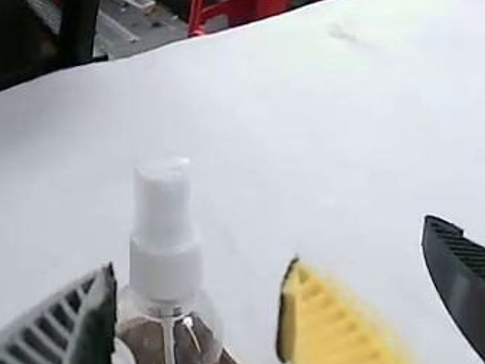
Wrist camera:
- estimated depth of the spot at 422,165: 0.45 m
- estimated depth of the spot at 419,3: 0.64 m
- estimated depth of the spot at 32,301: 0.33 m
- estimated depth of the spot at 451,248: 0.20 m
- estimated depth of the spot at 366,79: 0.53 m
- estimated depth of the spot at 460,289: 0.19 m
